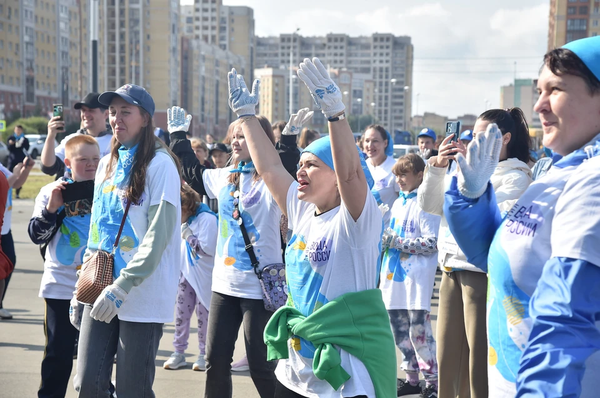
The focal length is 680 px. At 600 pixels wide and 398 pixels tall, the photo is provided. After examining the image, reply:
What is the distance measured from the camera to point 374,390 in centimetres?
294

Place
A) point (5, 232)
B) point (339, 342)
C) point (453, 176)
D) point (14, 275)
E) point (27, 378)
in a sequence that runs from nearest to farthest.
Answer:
1. point (453, 176)
2. point (339, 342)
3. point (27, 378)
4. point (5, 232)
5. point (14, 275)

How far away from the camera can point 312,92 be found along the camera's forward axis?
2885mm

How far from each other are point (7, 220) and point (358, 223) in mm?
5827

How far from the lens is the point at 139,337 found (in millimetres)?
3518

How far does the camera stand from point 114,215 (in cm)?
362

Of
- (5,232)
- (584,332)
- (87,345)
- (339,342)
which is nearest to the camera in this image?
(584,332)

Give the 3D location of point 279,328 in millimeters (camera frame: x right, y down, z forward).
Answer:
(-92, 587, 3080)

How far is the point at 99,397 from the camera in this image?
3.50 meters

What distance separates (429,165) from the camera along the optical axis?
150 inches

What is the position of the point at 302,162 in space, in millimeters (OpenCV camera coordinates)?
(10, -176, 3258)

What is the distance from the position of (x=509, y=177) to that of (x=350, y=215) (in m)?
1.43

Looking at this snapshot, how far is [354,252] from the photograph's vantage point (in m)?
3.00

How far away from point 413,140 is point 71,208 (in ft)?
197

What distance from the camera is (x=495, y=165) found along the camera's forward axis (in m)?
2.19

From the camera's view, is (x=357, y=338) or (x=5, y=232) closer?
(x=357, y=338)

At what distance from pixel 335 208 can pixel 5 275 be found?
2847 mm

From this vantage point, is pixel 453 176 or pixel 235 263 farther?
pixel 235 263

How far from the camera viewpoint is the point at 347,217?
2973 millimetres

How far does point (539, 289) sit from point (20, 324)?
6.43 meters

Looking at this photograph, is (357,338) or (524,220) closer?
(524,220)

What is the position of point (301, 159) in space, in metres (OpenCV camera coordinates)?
(0.01, -0.19, 3.27)

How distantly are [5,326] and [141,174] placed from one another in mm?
4274
